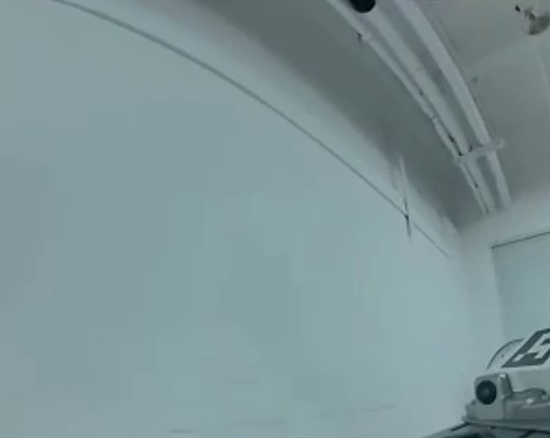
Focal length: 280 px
I need to know which is nearer the camera, the spot at pixel [476, 173] or the spot at pixel [313, 125].
the spot at pixel [313, 125]
Who's closer to the camera, the spot at pixel [417, 301] or the spot at pixel [223, 219]?
the spot at pixel [223, 219]
Need to know the nearer one: the spot at pixel [320, 130] or the spot at pixel [222, 424].
the spot at pixel [222, 424]
Length of the straight line joining the spot at pixel [313, 125] and the spot at pixel [229, 416]? [feet]
4 ft
